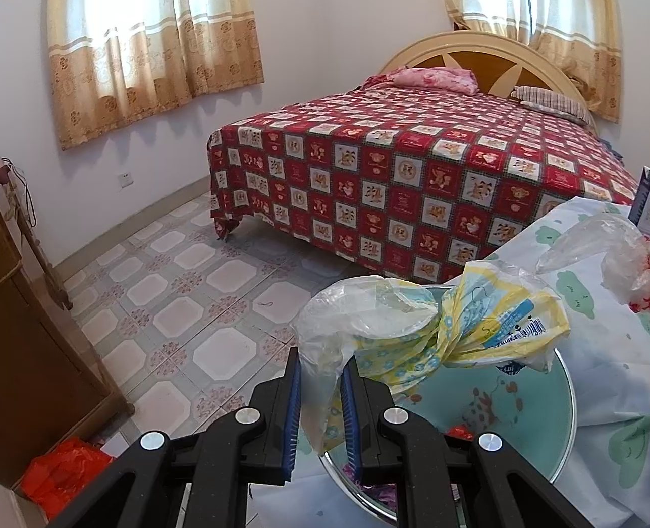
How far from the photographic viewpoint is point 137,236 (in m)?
1.710

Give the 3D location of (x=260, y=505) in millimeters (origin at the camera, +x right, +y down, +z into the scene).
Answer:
(-84, 315, 310)

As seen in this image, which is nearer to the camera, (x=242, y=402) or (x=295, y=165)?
(x=242, y=402)

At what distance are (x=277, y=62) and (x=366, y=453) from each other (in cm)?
276.4

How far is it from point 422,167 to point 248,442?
782 millimetres

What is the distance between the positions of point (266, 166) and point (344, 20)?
238.0cm

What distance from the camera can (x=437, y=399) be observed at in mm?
352

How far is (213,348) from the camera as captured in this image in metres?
0.997

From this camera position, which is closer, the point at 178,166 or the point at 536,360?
the point at 536,360

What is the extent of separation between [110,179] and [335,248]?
1.470m

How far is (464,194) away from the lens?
0.704 metres

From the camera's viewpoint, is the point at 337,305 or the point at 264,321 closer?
the point at 337,305

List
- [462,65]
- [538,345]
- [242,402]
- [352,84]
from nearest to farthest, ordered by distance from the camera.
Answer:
1. [538,345]
2. [242,402]
3. [462,65]
4. [352,84]

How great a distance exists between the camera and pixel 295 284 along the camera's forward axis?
1.233 meters

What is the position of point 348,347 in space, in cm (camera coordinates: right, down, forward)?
(0.9, 3.0, 11.0)

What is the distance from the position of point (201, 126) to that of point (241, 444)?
2270 mm

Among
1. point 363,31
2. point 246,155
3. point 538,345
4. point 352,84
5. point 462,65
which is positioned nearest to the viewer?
point 538,345

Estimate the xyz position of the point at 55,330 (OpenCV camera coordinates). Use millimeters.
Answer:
(-656, 151, 527)

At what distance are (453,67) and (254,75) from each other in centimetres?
160.8

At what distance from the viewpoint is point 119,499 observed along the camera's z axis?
4.1 centimetres

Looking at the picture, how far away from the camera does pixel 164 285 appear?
129.7 centimetres

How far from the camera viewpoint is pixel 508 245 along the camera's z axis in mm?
399

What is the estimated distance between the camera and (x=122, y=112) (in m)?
1.331
